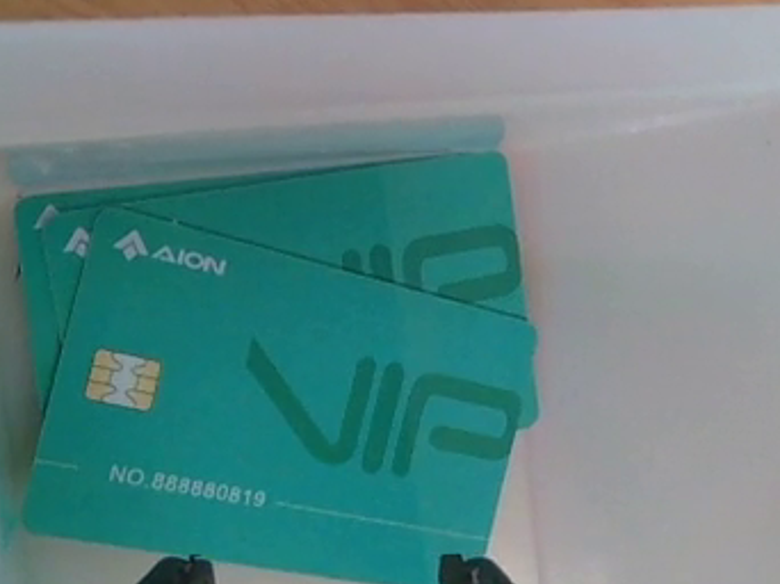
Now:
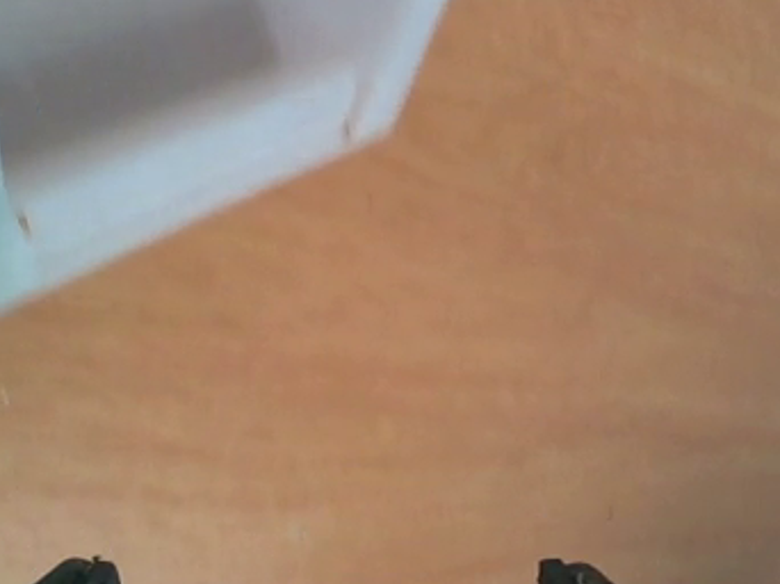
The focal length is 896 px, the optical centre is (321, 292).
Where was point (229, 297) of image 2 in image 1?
out of view
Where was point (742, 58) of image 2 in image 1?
out of view
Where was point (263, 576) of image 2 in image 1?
out of view
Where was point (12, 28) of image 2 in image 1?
out of view
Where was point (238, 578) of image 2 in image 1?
out of view
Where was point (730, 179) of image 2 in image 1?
out of view
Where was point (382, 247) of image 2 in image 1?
out of view
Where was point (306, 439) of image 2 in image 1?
out of view
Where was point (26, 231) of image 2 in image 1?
out of view
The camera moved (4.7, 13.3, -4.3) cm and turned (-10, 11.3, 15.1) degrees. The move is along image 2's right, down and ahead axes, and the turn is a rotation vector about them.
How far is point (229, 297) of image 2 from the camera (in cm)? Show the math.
Same point in image 1: out of view, so can't triangulate
Depth by eye ≈ 25.8 cm
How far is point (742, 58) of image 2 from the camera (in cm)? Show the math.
Same point in image 1: out of view, so can't triangulate
Depth by eye ≈ 37.4 cm
